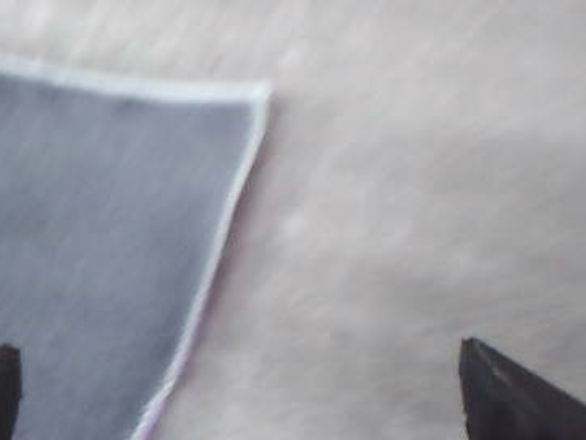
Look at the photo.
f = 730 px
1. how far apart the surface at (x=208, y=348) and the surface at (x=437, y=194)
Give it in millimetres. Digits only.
113
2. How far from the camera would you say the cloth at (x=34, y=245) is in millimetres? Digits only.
336
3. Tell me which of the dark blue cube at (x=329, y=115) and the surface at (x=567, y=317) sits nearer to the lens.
Dark blue cube not found.
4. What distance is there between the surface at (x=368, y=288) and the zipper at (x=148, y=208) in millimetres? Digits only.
Not in view.
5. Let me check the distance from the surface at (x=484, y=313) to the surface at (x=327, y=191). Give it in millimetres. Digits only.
82
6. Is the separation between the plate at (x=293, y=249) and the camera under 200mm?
Not in frame.
